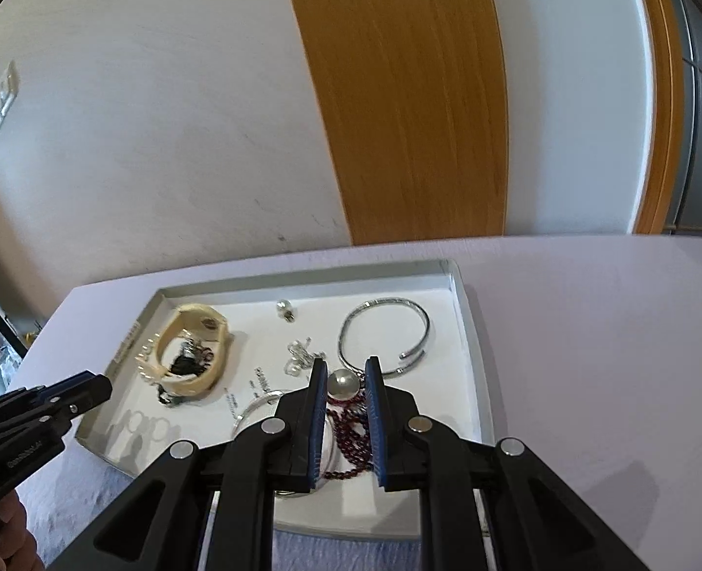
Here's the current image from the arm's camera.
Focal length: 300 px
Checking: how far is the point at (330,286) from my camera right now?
around 10.0 inches
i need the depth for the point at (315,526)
around 4.8 inches
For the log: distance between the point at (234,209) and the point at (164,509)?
around 12.8 inches
